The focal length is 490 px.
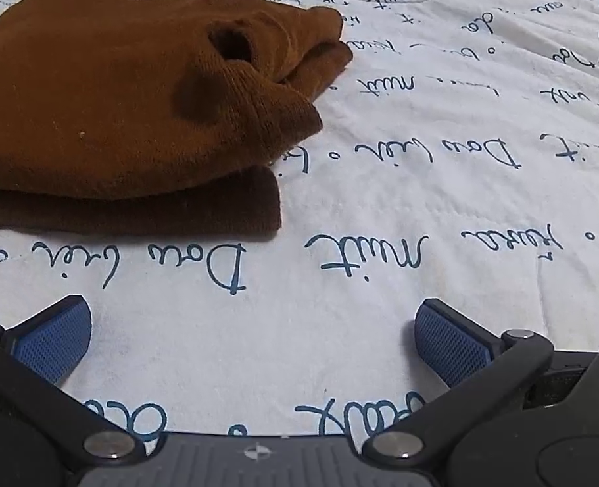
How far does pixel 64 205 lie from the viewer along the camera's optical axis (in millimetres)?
165

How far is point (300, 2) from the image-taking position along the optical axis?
1.332 ft

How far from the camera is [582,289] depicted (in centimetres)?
15.9

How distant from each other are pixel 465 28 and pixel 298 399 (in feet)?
1.121

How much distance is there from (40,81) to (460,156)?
0.197 metres

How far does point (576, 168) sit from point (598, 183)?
0.014m

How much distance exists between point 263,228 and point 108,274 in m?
0.056

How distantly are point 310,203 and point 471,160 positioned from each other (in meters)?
0.085

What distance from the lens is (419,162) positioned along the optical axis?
21.6 cm

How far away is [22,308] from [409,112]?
0.204 m

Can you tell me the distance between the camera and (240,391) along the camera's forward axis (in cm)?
12.8

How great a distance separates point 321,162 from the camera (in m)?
0.213

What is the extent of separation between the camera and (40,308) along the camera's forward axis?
0.481 feet

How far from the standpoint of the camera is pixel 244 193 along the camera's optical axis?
0.552ft

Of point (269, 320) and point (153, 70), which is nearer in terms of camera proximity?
point (269, 320)

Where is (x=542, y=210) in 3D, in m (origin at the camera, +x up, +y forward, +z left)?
(0.011, 0.193, -0.104)

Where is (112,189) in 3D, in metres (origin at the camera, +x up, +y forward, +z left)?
(0.017, 0.155, 0.062)

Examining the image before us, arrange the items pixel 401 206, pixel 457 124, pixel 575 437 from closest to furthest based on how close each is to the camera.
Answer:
pixel 575 437
pixel 401 206
pixel 457 124

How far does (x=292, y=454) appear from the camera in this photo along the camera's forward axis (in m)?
0.059

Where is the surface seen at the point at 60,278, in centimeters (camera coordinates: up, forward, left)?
(-1.4, 15.6, 8.2)

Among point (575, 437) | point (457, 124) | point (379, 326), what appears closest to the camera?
point (575, 437)

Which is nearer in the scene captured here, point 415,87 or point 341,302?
point 341,302

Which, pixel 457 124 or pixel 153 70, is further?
pixel 457 124
